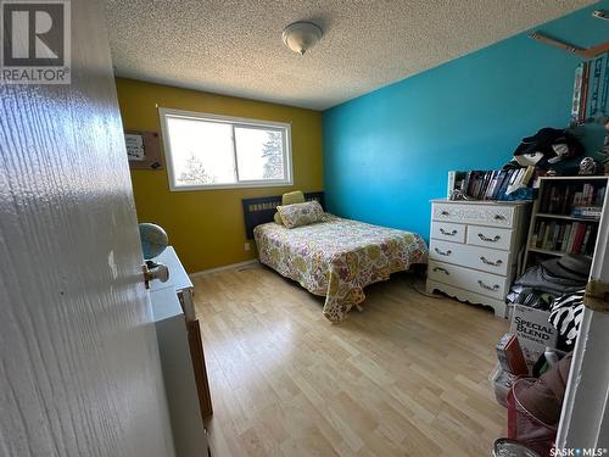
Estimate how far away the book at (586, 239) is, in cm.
175.1
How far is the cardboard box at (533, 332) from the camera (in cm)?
142.3
